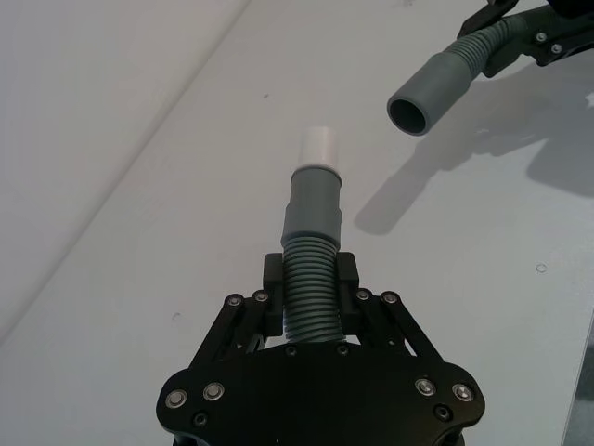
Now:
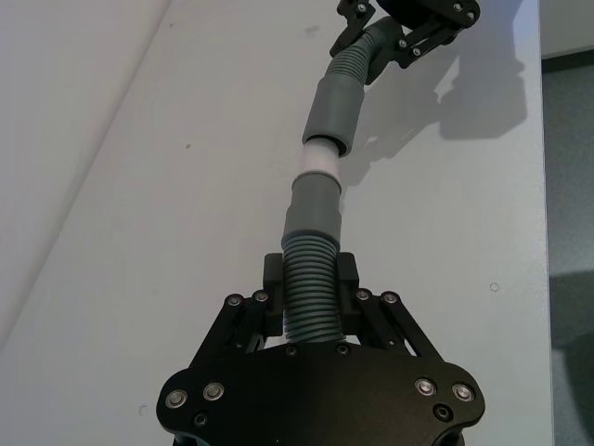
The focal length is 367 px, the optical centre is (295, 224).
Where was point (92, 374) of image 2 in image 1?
[142, 280]
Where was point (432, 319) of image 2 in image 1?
[462, 289]
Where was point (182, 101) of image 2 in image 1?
[268, 56]
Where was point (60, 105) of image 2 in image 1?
[162, 45]
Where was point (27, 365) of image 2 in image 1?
[93, 262]
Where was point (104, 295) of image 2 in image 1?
[165, 216]
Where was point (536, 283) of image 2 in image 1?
[586, 275]
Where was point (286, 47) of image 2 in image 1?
[378, 15]
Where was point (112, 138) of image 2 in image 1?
[200, 83]
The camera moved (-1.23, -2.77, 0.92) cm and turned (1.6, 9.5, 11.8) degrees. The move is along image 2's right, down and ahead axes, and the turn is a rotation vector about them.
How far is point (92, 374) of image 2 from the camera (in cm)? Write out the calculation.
In image 1: (142, 280)
Lens distortion: small
Corrected for the turn = (142, 280) rotated by (-1.6, -9.5, -11.8) degrees = (82, 335)
Disparity in y = 335 - 374 = -39 px
Pixels from centre = 335 - 224 = 111 px
Depth = (focal length * move down - pixels from centre * move ahead) / disparity = (367 * (-2.77) - 111 * 0.92) / (-39) = (-1016.59 - 102.12) / (-39) = -1118.71 / (-39) = 28.7 cm
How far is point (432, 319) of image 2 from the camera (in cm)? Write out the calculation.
In image 1: (462, 289)
Lens distortion: small
Corrected for the turn = (462, 289) rotated by (-1.6, -9.5, -11.8) degrees = (404, 268)
Disparity in y = 268 - 319 = -51 px
Pixels from centre = 268 - 224 = 44 px
Depth = (focal length * move down - pixels from centre * move ahead) / disparity = (367 * (-2.77) - 44 * 0.92) / (-51) = (-1016.59 - 40.48) / (-51) = -1057.07 / (-51) = 20.7 cm
